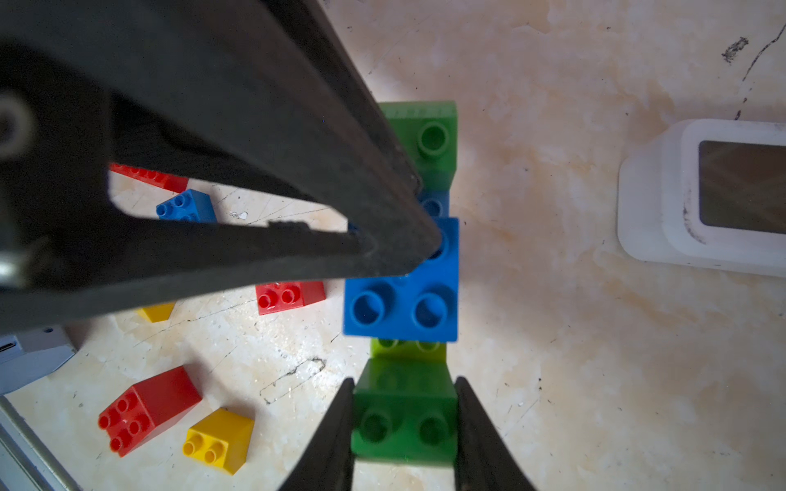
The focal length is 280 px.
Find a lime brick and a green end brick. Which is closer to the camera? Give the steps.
Lime brick: pixel (408, 348), depth: about 10.6 cm
Green end brick: pixel (404, 420), depth: about 8.1 cm
Depths: 8.1 < 10.6
Closer to the camera: green end brick
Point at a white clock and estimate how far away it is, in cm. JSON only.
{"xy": [714, 195], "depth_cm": 14.8}
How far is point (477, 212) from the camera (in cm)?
20.8
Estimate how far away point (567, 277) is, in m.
0.196
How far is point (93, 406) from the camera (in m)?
0.228
